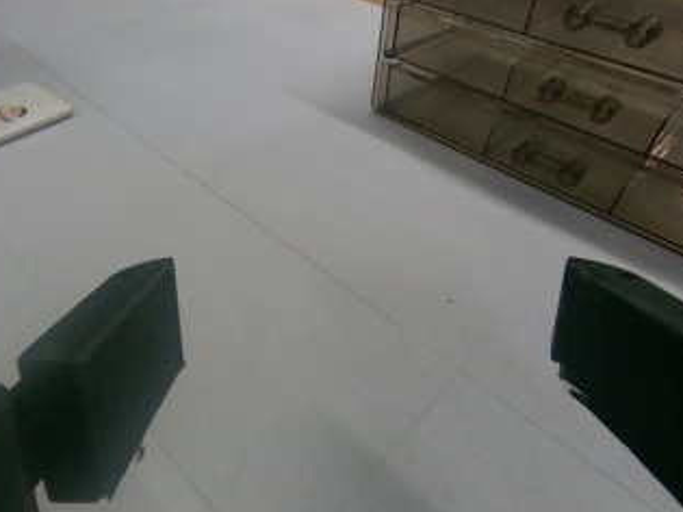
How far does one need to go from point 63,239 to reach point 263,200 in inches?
3.72

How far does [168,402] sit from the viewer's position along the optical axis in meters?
0.16

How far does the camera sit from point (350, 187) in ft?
0.82

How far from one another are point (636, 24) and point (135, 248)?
0.23 metres

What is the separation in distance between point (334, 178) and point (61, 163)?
151 millimetres

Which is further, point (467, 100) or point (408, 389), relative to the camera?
point (467, 100)

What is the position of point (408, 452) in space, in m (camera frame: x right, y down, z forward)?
(0.021, 0.063, 0.152)

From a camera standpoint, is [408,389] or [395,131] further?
[395,131]

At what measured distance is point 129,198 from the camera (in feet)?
0.77

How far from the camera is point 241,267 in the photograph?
0.20m

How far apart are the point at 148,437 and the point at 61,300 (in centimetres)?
7.5

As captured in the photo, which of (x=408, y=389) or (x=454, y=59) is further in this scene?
(x=454, y=59)

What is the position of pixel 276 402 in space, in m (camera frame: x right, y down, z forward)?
(-0.023, 0.050, 0.162)

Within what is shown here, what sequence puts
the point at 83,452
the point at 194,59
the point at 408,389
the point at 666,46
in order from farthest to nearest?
1. the point at 194,59
2. the point at 666,46
3. the point at 408,389
4. the point at 83,452

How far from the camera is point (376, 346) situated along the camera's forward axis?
0.18 metres

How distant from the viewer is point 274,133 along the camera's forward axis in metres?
0.28

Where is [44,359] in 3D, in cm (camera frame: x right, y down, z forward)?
(-3.9, 1.4, 6.1)

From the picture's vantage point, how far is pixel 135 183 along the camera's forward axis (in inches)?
9.60

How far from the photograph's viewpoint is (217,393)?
0.16m

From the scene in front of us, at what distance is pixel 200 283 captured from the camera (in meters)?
0.20

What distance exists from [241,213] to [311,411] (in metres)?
0.11

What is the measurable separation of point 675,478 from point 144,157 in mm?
264

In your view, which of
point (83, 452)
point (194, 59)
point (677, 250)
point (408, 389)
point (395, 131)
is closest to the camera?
point (83, 452)
